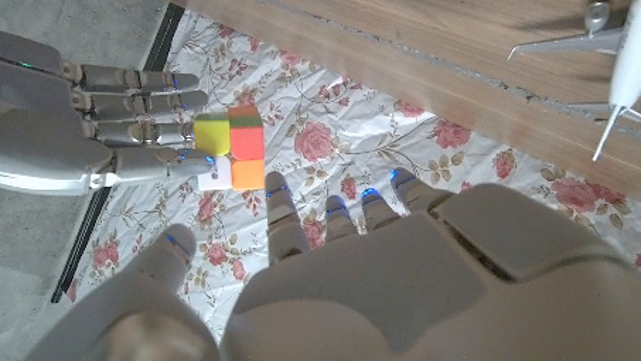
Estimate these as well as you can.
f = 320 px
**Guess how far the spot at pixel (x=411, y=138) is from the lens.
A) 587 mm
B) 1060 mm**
A)

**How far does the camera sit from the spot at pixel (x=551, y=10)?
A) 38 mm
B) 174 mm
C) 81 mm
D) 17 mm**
B)

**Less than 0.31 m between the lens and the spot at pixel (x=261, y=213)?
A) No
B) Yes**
A)

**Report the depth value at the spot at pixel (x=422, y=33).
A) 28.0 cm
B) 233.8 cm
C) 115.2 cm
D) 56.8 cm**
A)

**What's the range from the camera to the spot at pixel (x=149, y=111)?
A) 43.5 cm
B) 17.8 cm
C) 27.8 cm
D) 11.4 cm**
C)

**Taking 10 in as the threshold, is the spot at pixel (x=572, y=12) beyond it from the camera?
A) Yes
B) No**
B)

